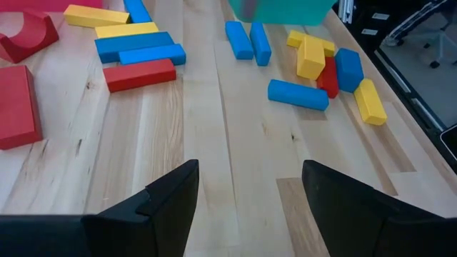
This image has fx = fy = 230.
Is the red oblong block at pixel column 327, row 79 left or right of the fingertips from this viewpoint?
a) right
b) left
a
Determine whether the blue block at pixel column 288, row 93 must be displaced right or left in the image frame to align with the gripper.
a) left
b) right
a
